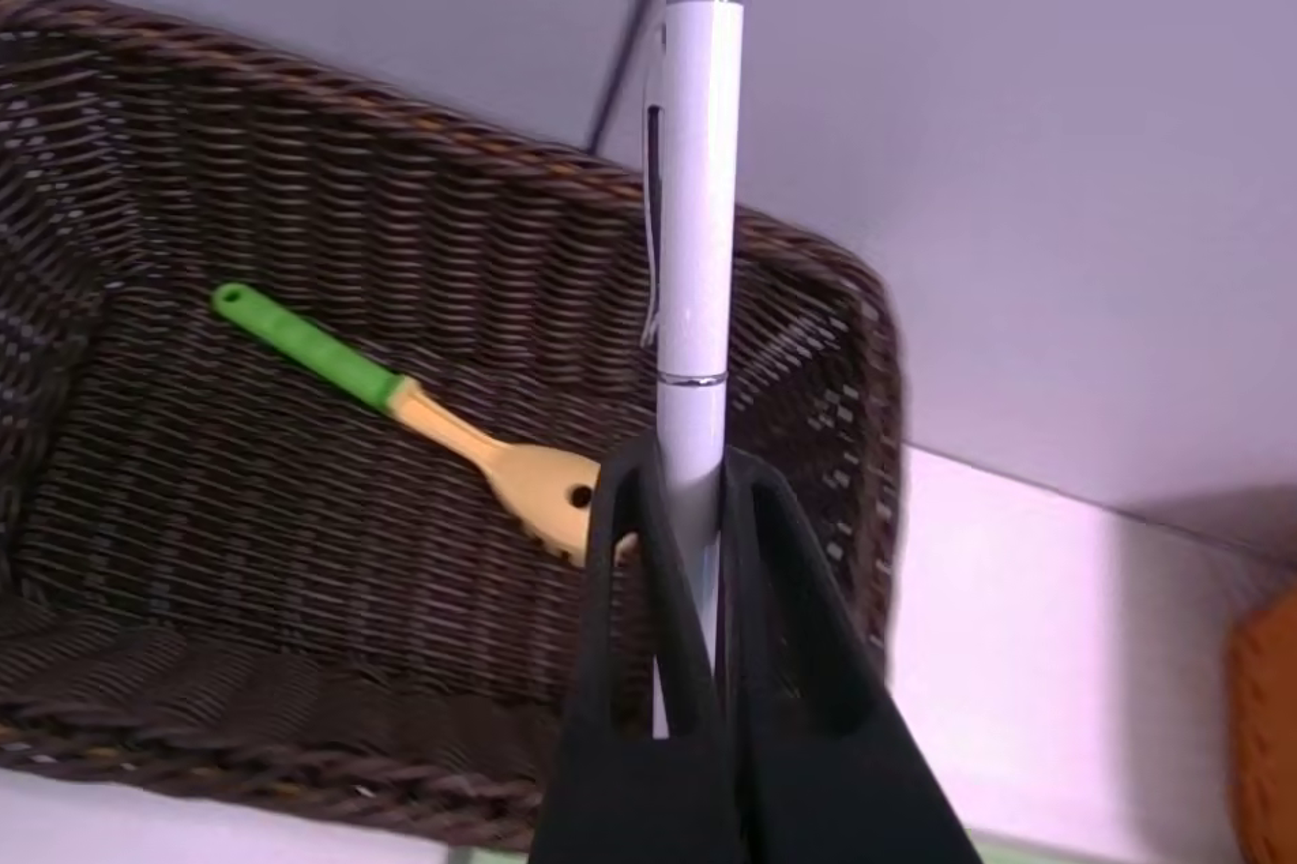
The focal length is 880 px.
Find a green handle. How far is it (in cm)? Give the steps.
Pixel: (244, 304)
Edges: (217, 290), (391, 395)
Size in the image = sqrt((391 - 217)**2 + (395 - 290)**2) = 203 px
Physical size ~ 7.5 cm
Depth = focal length * physical size / size in the image = 880 * 7.5 / 203 = 32.5 cm
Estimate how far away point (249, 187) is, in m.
0.29
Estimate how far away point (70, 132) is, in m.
0.27
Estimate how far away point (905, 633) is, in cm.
37.9
